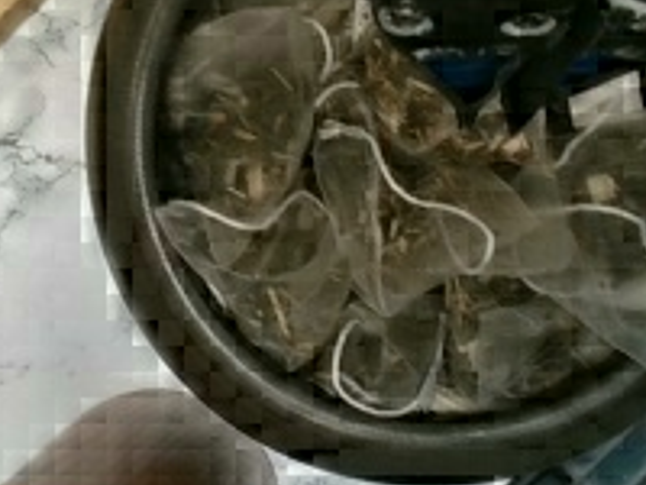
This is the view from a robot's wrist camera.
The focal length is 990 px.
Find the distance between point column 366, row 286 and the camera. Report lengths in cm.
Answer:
21.9 cm
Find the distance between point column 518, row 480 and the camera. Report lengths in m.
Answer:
0.387 m
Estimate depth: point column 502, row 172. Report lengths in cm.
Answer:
21.3 cm
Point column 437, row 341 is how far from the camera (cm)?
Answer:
22.4 cm
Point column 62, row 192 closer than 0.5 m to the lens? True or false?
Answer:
true
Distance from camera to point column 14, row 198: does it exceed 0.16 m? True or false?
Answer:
true
